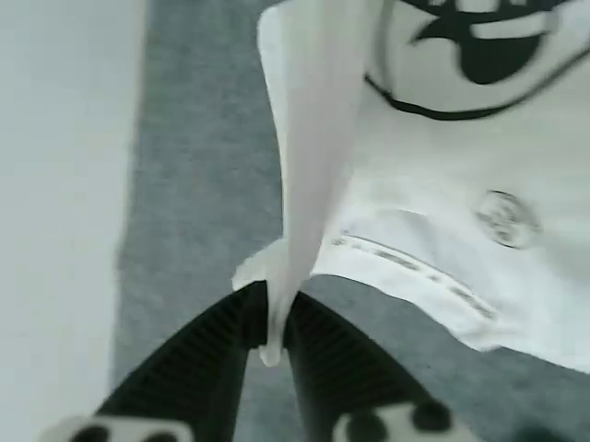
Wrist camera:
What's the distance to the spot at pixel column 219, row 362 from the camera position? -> About 9.5cm
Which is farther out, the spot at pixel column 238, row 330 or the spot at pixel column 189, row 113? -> The spot at pixel column 189, row 113
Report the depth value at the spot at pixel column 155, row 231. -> About 36.7cm
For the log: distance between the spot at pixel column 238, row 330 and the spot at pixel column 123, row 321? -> About 35.1cm
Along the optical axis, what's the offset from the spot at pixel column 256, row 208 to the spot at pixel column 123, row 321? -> About 11.3cm
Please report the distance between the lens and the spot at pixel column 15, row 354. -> About 36.6cm
